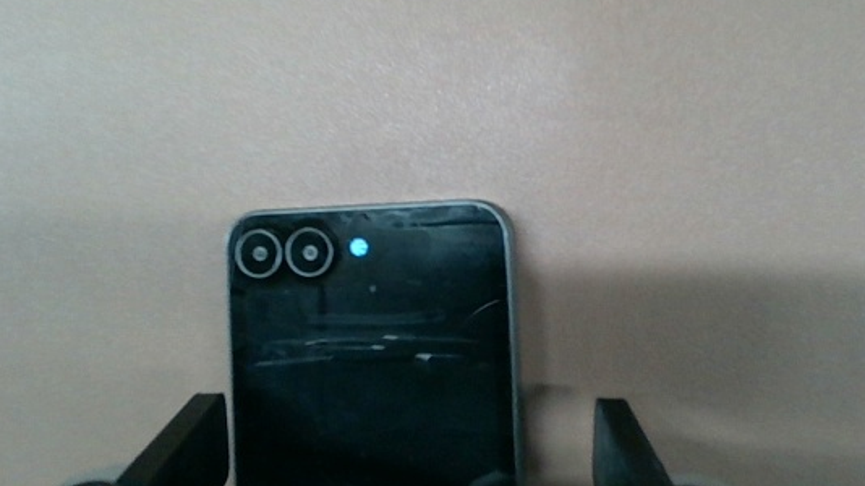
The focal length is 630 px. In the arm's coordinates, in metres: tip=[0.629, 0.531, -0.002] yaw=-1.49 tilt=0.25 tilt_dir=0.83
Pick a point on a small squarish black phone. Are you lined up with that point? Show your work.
Small squarish black phone: pixel (373, 376)
Where the gripper would land: (416, 413)
Gap right in the picture ≈ -0.007 m
Gap up in the picture ≈ 0.014 m
Picture right, in the arm's axes = (cos(yaw), sin(yaw)) = (cos(-1.49), sin(-1.49)) = (0.081, -0.997)
Picture up, in the arm's axes = (-sin(yaw), cos(yaw)) = (0.997, 0.081)
Move = gap right × picture right + gap up × picture up = -0.007 × (0.081, -0.997) + 0.014 × (0.997, 0.081) = (0.013, 0.008) m
New position = tip + move = (0.629, 0.531) + (0.013, 0.008) = (0.642, 0.539) m
Distance to move = √(0.013² + 0.008²) = 0.015 m
Lined up (within 0.02 m)? 0.015 < 0.02, so yes
